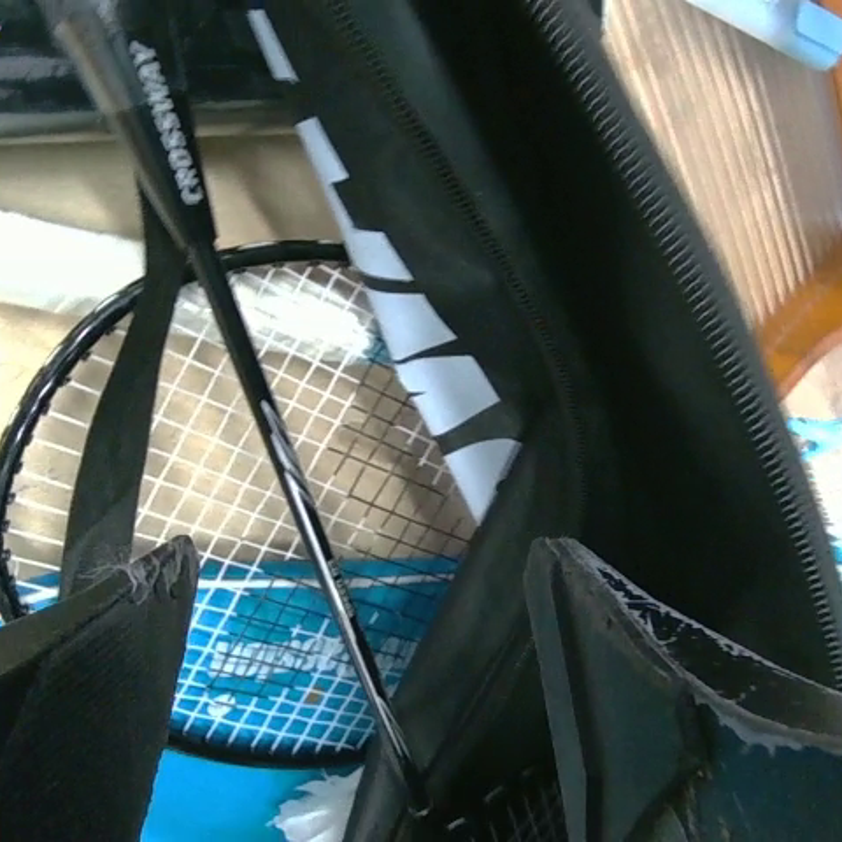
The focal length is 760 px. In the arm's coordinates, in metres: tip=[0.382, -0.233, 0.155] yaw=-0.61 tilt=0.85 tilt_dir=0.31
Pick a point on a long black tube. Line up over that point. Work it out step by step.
Long black tube: pixel (132, 74)
Spot straight below the gripper: (172, 438)
Gap right in the picture ≈ -0.026 m
Gap up in the picture ≈ 0.098 m
Picture right, in the arm's axes = (cos(yaw), sin(yaw)) = (cos(-0.61), sin(-0.61)) = (0.820, -0.573)
Picture up, in the arm's axes = (-sin(yaw), cos(yaw)) = (0.573, 0.820)
Move = gap right × picture right + gap up × picture up = -0.026 × (0.820, -0.573) + 0.098 × (0.573, 0.820) = (0.035, 0.095) m
New position = tip + move = (0.382, -0.233) + (0.035, 0.095) = (0.417, -0.138) m
Length of the move = √(0.035² + 0.095²) = 0.101 m
Lined up before moving (within 0.02 m)? 0.101 ≥ 0.02, so no
